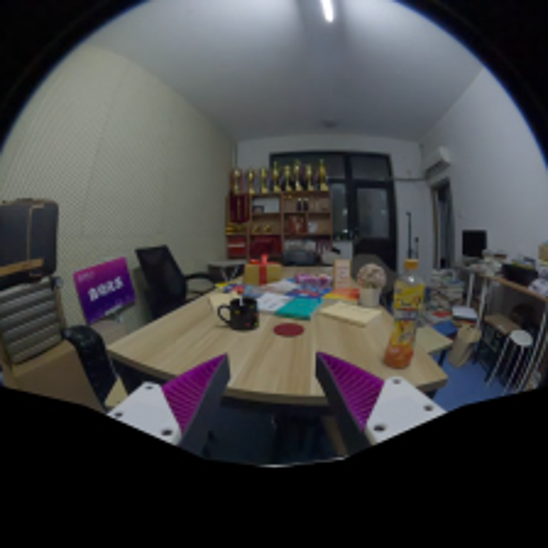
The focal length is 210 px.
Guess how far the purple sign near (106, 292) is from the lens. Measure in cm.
135.8
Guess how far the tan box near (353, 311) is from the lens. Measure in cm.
70.9
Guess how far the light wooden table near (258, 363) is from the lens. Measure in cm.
43.0
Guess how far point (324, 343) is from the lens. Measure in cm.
51.8
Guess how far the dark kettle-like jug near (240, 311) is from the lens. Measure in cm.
61.1
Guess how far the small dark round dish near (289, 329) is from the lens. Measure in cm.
62.1
